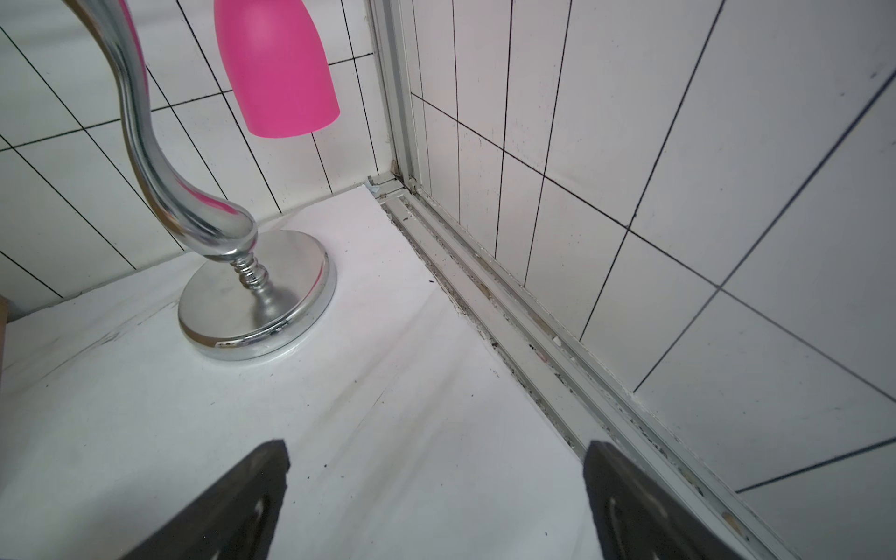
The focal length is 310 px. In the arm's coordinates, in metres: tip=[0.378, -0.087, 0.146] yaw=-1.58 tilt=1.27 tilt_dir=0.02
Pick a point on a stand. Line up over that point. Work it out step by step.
Stand: at (256, 296)
Going straight down, the gripper lands at: (458, 542)
Offset right in the picture ≈ -0.186 m
Offset up in the picture ≈ 0.170 m
Picture right, in the arm's axes = (cos(yaw), sin(yaw)) = (cos(-1.58), sin(-1.58)) = (-0.009, -1.000)
Picture up, in the arm's axes = (-sin(yaw), cos(yaw)) = (1.000, -0.009)
Move = offset right · picture right + offset up · picture up = -0.186 · (-0.009, -1.000) + 0.170 · (1.000, -0.009) = (0.172, 0.184) m
Goal = tip + move = (0.378, -0.087) + (0.172, 0.184) = (0.550, 0.097) m
Distance to move = √(0.172² + 0.184²) = 0.252 m
Lined up already (within 0.02 m)? 0.252 ≥ 0.02, so no
